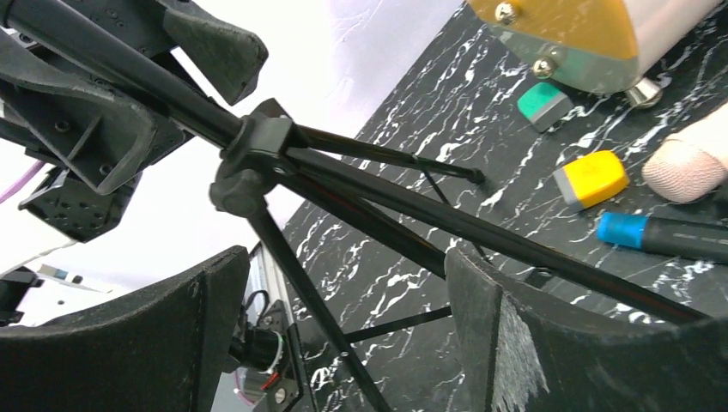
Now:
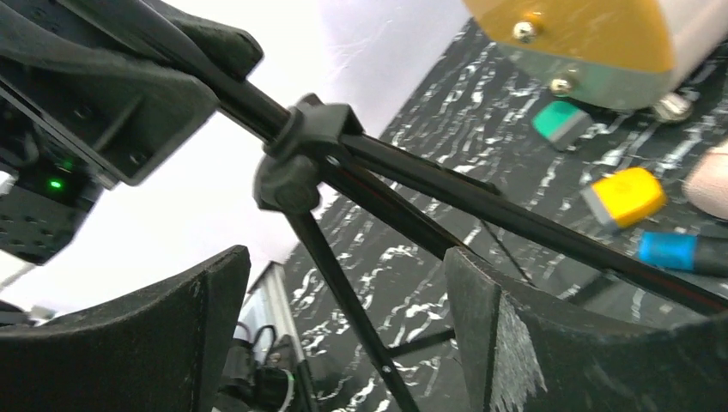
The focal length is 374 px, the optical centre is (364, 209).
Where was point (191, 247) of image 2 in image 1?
[191, 214]
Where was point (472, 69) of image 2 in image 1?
[467, 46]
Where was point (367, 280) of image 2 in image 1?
[354, 250]
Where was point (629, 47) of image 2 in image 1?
[597, 34]
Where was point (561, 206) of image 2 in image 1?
[536, 185]
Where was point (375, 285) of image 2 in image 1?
[361, 255]
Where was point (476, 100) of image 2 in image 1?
[468, 79]
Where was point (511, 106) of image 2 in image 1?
[499, 85]
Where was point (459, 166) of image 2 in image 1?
[447, 144]
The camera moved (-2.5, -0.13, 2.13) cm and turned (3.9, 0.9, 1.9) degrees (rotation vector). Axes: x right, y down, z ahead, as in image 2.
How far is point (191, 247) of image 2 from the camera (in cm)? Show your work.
Same point in image 1: (191, 214)
Lens distortion: small
Without the rotation = (191, 214) rotated by (-3.9, -0.9, -1.9) degrees = (184, 246)
Parallax in x = 184 - 191 = -7 px, too small to triangulate
Depth by eye ≈ 72.8 cm
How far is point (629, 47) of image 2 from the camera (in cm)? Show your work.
Same point in image 1: (597, 34)
Lens distortion: small
Without the rotation = (597, 34) rotated by (-3.9, -0.9, -1.9) degrees = (577, 58)
Parallax in x = 577 - 629 = -52 px
Pixels from centre = 577 - 364 = 213 px
Depth = (focal length × move right - pixels from centre × move ahead) / parallax = (374 × (-2.5) - 213 × 2.13) / (-52) = (-935 - 453.69) / (-52) = -1388.69 / (-52) = 26.7 cm
